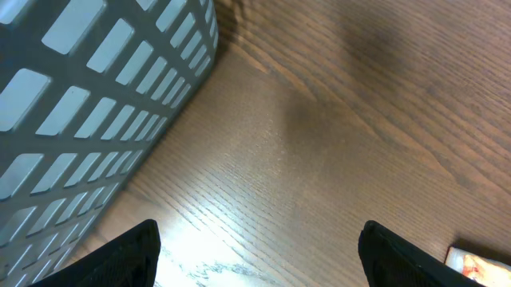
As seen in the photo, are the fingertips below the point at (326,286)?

No.

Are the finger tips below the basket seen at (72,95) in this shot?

Yes.

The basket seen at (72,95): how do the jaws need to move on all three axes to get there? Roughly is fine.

The basket is 8 cm to the left, 4 cm up and 4 cm forward.

